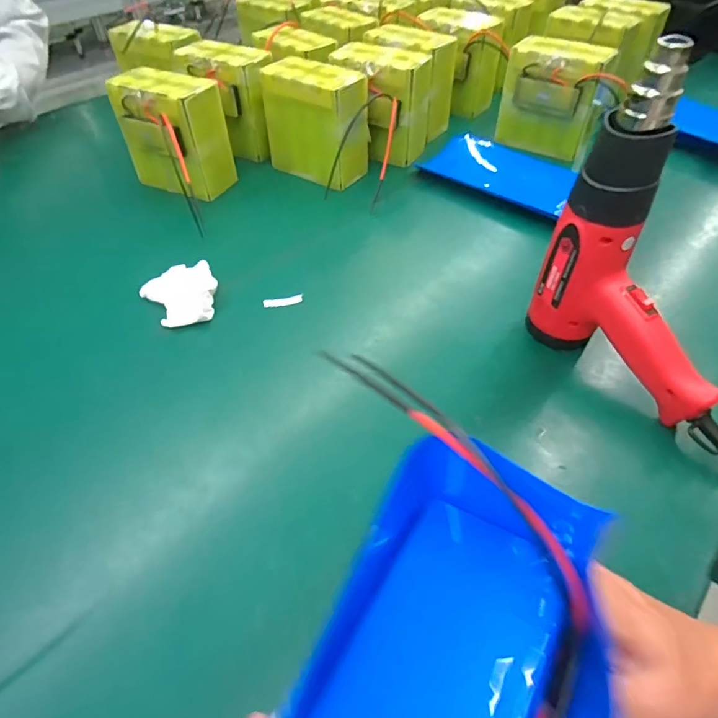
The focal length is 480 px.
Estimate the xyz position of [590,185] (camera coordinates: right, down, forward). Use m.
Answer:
(0.190, -0.143, 0.397)

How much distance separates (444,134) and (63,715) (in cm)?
92.2

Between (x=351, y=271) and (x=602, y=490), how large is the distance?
1.185ft

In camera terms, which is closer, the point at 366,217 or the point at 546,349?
the point at 546,349

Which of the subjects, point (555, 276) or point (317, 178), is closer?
point (555, 276)

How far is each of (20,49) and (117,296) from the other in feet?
2.117

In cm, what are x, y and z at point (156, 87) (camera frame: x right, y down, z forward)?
(-26.1, -35.0, 62.3)

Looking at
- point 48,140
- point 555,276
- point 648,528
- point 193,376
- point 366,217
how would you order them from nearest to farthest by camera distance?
1. point 648,528
2. point 555,276
3. point 193,376
4. point 366,217
5. point 48,140

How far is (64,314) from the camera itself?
54.5cm

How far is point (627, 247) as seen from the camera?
16.27 inches

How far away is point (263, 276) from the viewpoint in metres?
0.580

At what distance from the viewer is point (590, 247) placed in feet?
1.378

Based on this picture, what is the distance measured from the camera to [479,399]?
48.0 centimetres

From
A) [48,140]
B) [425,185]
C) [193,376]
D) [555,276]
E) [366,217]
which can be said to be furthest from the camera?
[48,140]

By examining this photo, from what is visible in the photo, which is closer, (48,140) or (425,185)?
(425,185)

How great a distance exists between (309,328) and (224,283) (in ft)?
0.399

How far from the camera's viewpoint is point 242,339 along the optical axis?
538 millimetres

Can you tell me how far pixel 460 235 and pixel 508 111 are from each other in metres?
0.270

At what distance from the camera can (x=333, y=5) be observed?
908 millimetres

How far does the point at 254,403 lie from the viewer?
0.480 metres

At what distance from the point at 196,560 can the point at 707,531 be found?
15.58 inches

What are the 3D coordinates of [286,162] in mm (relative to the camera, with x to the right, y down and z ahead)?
(-115, -309, 760)

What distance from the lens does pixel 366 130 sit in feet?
2.308
